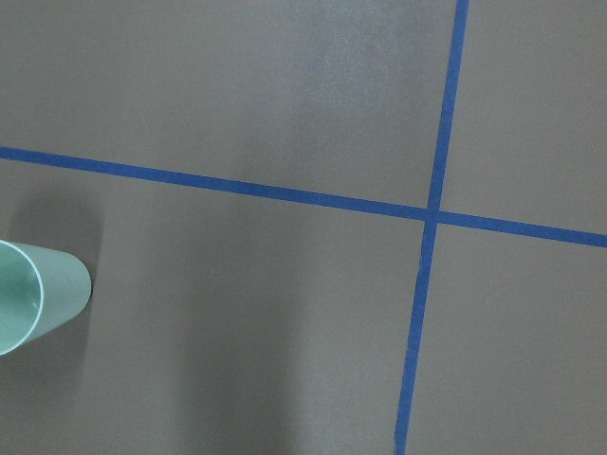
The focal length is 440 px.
What distance is the point at <170, 400> from the camera at?

around 35.7 centimetres

What's the z-distance of the point at <138, 175> from the camera?

around 36.4 centimetres

depth from camera for the point at <76, 233>

around 36.4 centimetres

